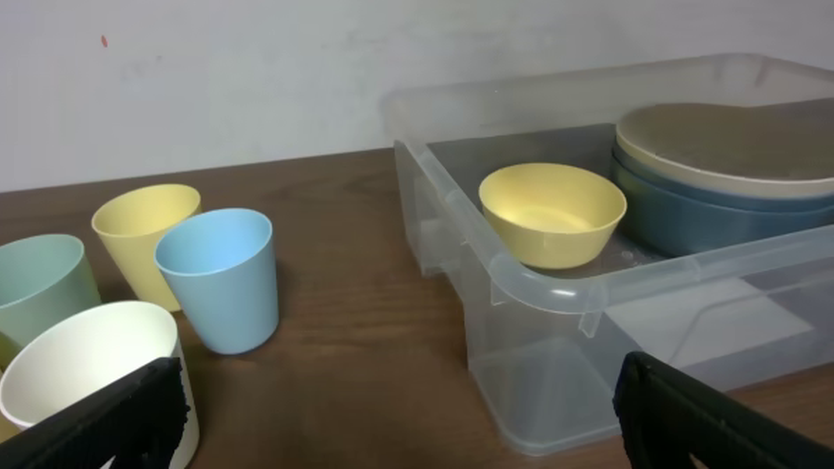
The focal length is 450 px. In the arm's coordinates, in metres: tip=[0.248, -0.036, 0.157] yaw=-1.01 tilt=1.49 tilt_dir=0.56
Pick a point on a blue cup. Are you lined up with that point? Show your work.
Blue cup: pixel (221, 281)
Spot straight below the gripper: below the picture
Error right in the picture ≈ -0.106 m
Error up in the picture ≈ 0.154 m
Picture right, in the arm's axes = (cos(yaw), sin(yaw)) = (cos(-1.01), sin(-1.01)) = (0.532, -0.847)
Picture up, in the arm's axes = (-sin(yaw), cos(yaw)) = (0.847, 0.532)
Move = error right * picture right + error up * picture up = -0.106 * (0.532, -0.847) + 0.154 * (0.847, 0.532) = (0.074, 0.172) m
New position = tip + move = (0.248, -0.036) + (0.074, 0.172) = (0.322, 0.136) m
Distance to move = sqrt(0.074^2 + 0.172^2) = 0.187 m
Lined up (within 0.02 m)? 0.187 >= 0.02, so no
